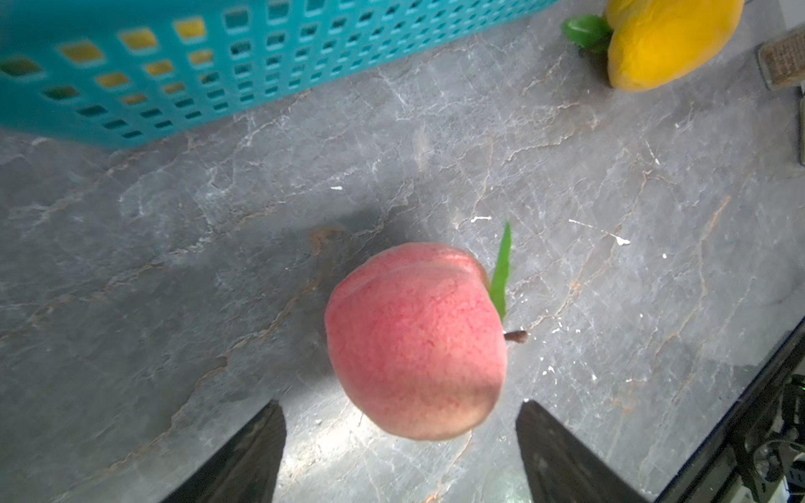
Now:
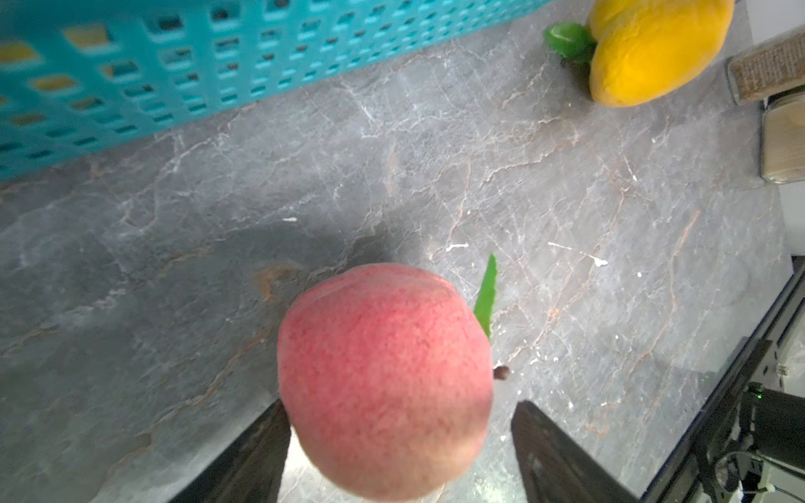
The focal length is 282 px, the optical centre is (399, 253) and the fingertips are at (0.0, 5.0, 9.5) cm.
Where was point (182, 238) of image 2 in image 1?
[253, 199]
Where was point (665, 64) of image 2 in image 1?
[680, 45]
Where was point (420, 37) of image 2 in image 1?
[433, 34]
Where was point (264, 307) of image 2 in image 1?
[315, 261]
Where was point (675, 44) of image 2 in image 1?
[689, 26]
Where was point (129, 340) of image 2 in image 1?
[212, 279]
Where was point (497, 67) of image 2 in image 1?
[517, 58]
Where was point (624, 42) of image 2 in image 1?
[639, 27]
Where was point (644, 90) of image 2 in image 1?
[661, 71]
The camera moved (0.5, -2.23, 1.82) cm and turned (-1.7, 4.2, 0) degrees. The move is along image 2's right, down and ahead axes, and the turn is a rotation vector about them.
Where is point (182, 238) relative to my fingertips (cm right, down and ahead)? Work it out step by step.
Same point in image 1: (253, 199)
Lens distortion: small
Corrected for the turn = (253, 199) rotated by (1.7, -4.2, 0) degrees = (225, 188)
Disparity in y = 188 - 238 = -50 px
Pixels from centre = 188 - 253 = -65 px
Depth = (focal length * move down - pixels from centre * move ahead) / disparity = (282 * (-2.23) - (-65) * 1.82) / (-50) = (-628.86 - (-118.3)) / (-50) = -510.56 / (-50) = 10.2 cm
Right of the camera = (x - centre x) * depth / focal length = (182 - 399) * 10.2 / 282 = -7.8 cm
Down from the camera = (y - centre y) * depth / focal length = (238 - 253) * 10.2 / 282 = -0.5 cm
From the fingertips = (right, down, depth) - fingertips = (-7.8, -0.5, 10.2) - (0.0, 5.0, 9.5) = (-7.8, -5.5, 0.7) cm
Between the fingers? no
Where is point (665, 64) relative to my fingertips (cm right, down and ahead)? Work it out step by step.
Same point in image 1: (680, 45)
Lens distortion: small
Corrected for the turn = (680, 45) rotated by (1.7, -4.2, 0) degrees = (647, 46)
Disparity in x = 647 - 665 = -18 px
Pixels from centre = 647 - 399 = 248 px
Depth = (focal length * move right - pixels from centre * move ahead) / disparity = (282 * 0.5 - 248 * 1.82) / (-18) = (141 - 451.36) / (-18) = -310.36 / (-18) = 17.2 cm
Right of the camera ~ 16.2 cm
Down from the camera ~ -10.8 cm
From the fingertips = (right, down, depth) - fingertips = (16.2, -10.8, 17.2) - (0.0, 5.0, 9.5) = (16.2, -15.8, 7.7) cm
Between the fingers? no
